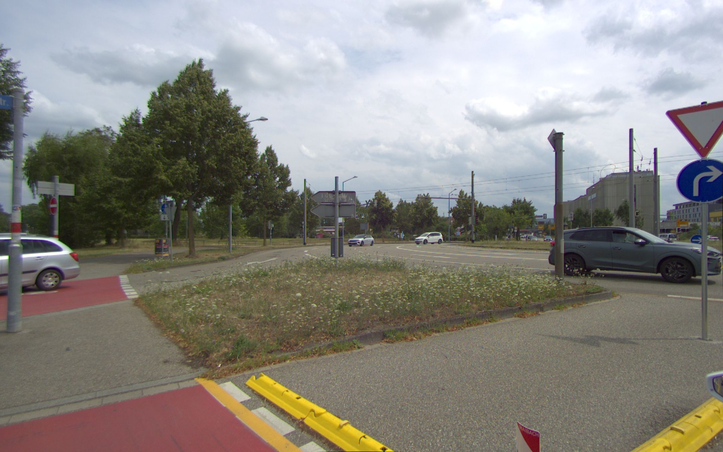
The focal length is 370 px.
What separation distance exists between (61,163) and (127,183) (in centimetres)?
1847

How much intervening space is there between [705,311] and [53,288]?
49.1 feet

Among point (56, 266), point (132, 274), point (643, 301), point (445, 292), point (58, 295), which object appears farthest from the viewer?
point (132, 274)

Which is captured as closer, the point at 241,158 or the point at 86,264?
the point at 86,264

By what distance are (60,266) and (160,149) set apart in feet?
35.8

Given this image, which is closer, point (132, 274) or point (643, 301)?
point (643, 301)

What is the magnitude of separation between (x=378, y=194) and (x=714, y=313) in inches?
2409

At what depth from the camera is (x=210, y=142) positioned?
22330 mm

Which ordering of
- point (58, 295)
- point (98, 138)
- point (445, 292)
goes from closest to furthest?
1. point (445, 292)
2. point (58, 295)
3. point (98, 138)

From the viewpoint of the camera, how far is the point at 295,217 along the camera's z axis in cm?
6585

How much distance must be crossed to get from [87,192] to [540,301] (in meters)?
35.1

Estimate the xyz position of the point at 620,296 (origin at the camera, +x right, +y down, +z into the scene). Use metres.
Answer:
(5.62, 1.43, 8.15)

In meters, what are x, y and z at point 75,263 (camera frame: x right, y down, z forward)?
(-8.53, 0.98, 10.96)

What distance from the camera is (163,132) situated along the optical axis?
20.3 meters

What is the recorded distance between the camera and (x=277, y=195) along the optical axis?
42464 mm

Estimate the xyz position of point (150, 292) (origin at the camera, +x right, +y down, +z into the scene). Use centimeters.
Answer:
(-477, 137, 828)

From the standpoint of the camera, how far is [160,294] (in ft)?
26.7

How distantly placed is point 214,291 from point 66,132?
34.1 metres

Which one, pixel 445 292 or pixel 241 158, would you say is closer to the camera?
pixel 445 292

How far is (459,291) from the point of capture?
7.13 metres

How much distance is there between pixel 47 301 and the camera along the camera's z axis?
795cm

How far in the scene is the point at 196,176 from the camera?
25.0 meters

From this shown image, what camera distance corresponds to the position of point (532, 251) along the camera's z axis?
13451 mm
